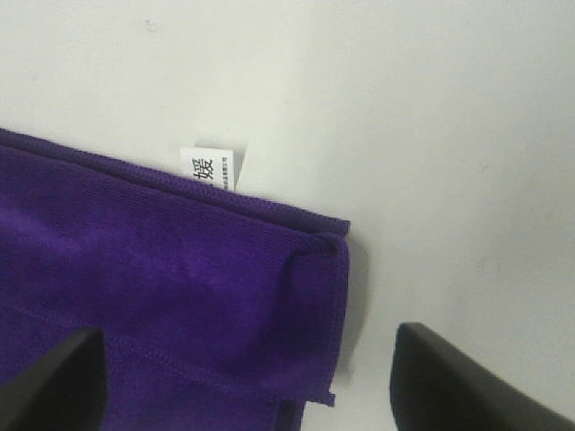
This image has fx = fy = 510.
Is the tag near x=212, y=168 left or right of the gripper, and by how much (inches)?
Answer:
Left 0.5 in.
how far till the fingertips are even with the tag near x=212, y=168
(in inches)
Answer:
5.1 in.
